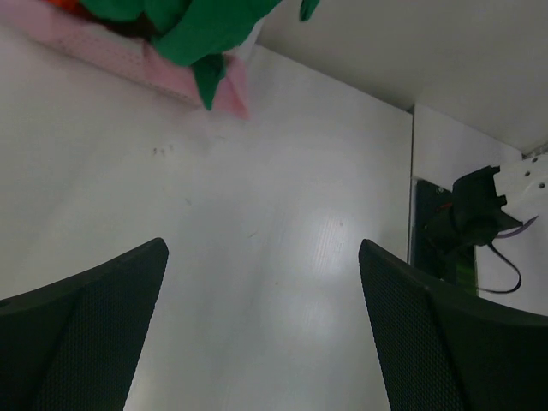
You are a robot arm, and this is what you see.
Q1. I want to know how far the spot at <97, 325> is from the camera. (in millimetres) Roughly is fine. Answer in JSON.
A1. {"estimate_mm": 95}

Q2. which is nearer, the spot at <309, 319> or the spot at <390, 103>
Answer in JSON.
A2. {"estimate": "spot at <309, 319>"}

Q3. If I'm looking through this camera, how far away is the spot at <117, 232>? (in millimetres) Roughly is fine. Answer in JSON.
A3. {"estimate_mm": 405}

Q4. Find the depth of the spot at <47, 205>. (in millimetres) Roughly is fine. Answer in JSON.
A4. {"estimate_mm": 393}

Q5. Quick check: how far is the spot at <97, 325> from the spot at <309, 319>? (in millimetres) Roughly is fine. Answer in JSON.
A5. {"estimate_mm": 369}

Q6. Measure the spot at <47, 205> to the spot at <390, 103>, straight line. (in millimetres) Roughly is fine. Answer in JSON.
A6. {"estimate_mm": 638}

